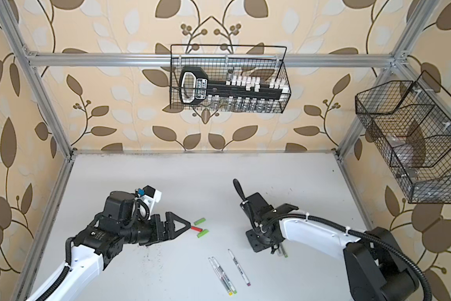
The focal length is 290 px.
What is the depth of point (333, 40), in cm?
90.4
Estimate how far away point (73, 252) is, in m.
0.55
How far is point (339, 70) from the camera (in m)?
0.98
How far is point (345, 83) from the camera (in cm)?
101.7
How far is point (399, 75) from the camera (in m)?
0.91
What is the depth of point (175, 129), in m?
1.20
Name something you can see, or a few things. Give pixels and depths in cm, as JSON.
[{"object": "black tool in basket", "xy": [196, 87], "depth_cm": 86.0}]
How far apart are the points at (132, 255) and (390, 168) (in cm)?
79.5
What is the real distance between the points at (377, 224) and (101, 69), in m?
1.13
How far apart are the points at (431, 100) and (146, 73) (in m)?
0.85
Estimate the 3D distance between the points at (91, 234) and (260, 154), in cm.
84.9
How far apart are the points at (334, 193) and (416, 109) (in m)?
0.39
